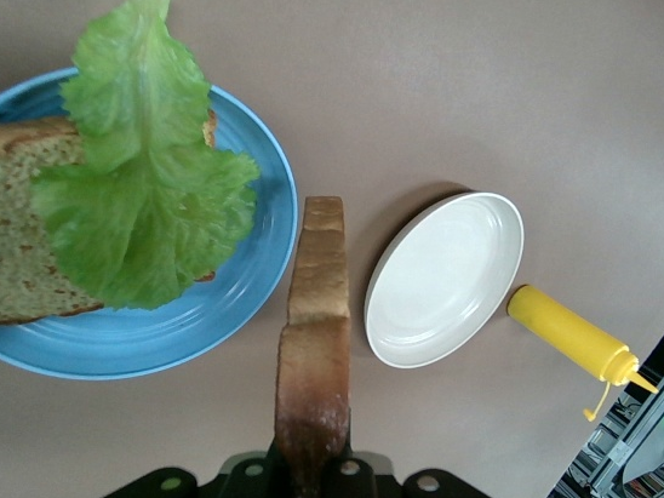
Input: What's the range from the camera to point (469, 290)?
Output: 515 millimeters
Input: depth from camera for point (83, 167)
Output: 226 millimeters
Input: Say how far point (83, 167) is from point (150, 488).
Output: 169 millimeters
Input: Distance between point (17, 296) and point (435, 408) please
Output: 519 millimeters
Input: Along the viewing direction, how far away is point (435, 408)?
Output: 623 millimeters
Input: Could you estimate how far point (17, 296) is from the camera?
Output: 248 millimeters
